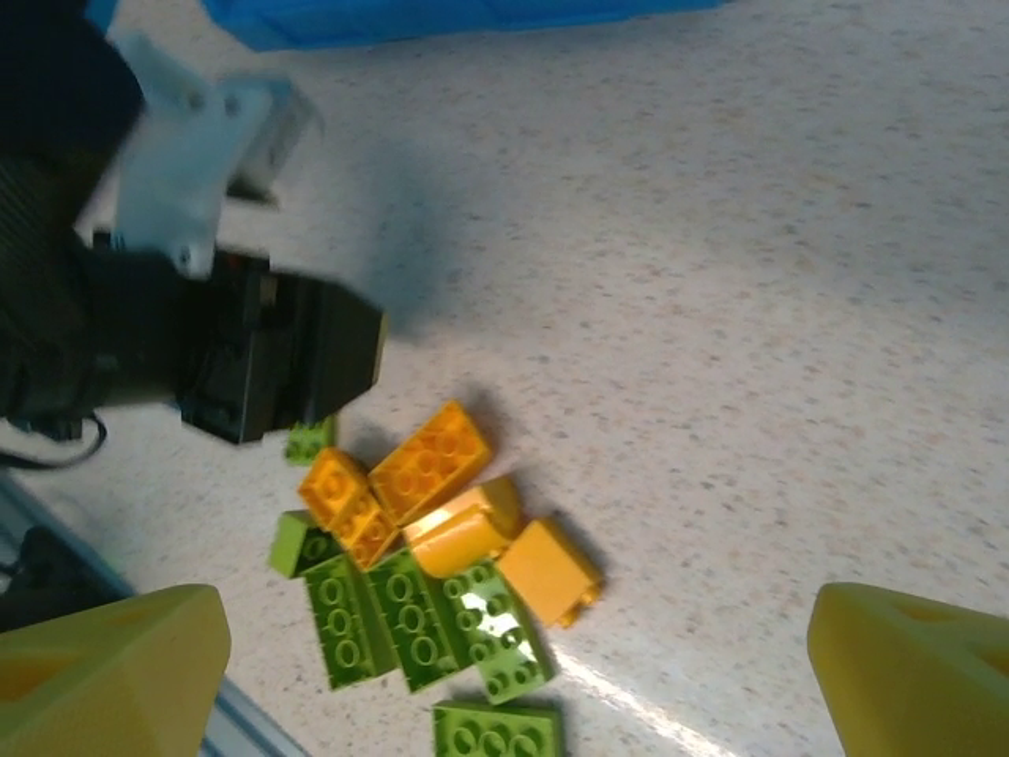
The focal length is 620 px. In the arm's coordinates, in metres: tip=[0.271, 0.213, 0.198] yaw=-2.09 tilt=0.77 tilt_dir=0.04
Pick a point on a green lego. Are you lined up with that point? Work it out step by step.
Green lego: at (349, 623)
Going straight down, the gripper lands at: (723, 534)
Gap right in the picture ≈ -0.185 m
Gap up in the picture ≈ -0.047 m
Picture right, in the arm's axes = (cos(yaw), sin(yaw)) = (cos(-2.09), sin(-2.09)) = (-0.496, -0.868)
Picture up, in the arm's axes = (-sin(yaw), cos(yaw)) = (0.868, -0.496)
Move = gap right × picture right + gap up × picture up = -0.185 × (-0.496, -0.868) + (-0.047) × (0.868, -0.496) = (0.051, 0.184) m
New position = tip + move = (0.271, 0.213) + (0.051, 0.184) = (0.322, 0.397) m
Distance to move = √(0.051² + 0.184²) = 0.191 m
Lined up (within 0.02 m)? 0.191 ≥ 0.02, so no
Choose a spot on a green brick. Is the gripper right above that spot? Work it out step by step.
Green brick: at (506, 650)
Going straight down, the gripper lands at: (723, 534)
Gap right in the picture ≈ -0.097 m
Gap up in the picture ≈ -0.053 m
Picture right, in the arm's axes = (cos(yaw), sin(yaw)) = (cos(-2.09), sin(-2.09)) = (-0.496, -0.868)
Picture up, in the arm's axes = (-sin(yaw), cos(yaw)) = (0.868, -0.496)
Move = gap right × picture right + gap up × picture up = -0.097 × (-0.496, -0.868) + (-0.053) × (0.868, -0.496) = (0.002, 0.110) m
New position = tip + move = (0.271, 0.213) + (0.002, 0.110) = (0.273, 0.323) m
Distance to move = √(0.002² + 0.110²) = 0.110 m
Lined up (within 0.02 m)? 0.110 ≥ 0.02, so no
